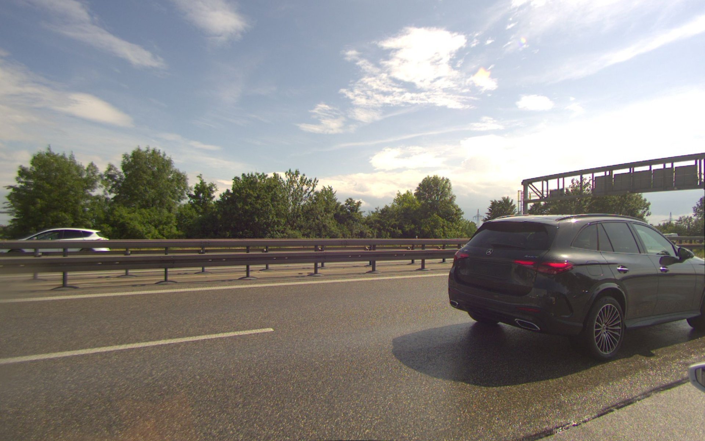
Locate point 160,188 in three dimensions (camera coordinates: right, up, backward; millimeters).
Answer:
(-18040, 3078, -33519)

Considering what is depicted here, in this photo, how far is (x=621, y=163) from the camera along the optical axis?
36.5m

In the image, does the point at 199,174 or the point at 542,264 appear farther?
the point at 199,174

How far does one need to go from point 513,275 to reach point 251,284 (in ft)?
20.7

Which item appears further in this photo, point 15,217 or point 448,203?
point 448,203

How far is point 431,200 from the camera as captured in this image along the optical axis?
45779mm

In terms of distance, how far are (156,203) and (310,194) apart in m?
14.6

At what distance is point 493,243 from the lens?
412cm

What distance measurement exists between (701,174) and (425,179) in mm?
26246

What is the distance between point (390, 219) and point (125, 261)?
119ft

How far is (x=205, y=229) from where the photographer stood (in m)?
33.0

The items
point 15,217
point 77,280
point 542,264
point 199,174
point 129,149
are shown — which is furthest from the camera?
point 199,174

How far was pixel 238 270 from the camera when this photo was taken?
11.2 meters

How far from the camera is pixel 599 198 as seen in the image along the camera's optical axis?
5895cm

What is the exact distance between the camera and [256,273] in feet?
33.1

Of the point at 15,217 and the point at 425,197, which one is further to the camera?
the point at 425,197

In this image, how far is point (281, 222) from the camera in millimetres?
37573

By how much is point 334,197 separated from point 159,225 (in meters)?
26.6

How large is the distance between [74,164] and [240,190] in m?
13.1

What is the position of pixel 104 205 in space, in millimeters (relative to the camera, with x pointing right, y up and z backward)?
(-22035, 1463, -31750)

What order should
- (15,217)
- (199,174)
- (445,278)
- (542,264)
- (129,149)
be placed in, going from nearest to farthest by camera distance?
(542,264)
(445,278)
(15,217)
(129,149)
(199,174)

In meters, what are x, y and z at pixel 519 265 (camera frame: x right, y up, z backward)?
(1.76, -0.43, -3.88)

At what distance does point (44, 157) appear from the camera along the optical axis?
27.1 meters
